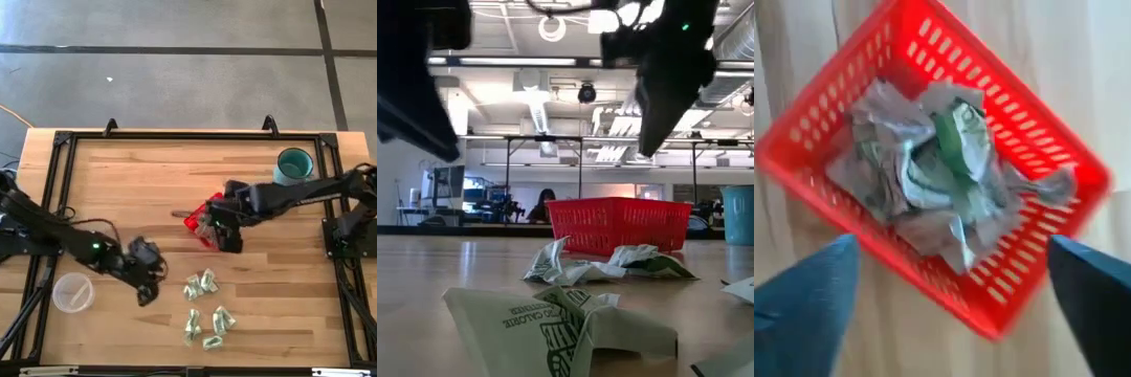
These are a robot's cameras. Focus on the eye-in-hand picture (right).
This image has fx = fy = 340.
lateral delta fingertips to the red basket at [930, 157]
Roughly 0.7 centimeters to the left for the red basket at [930, 157].
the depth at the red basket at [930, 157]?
Around 18.7 centimeters.
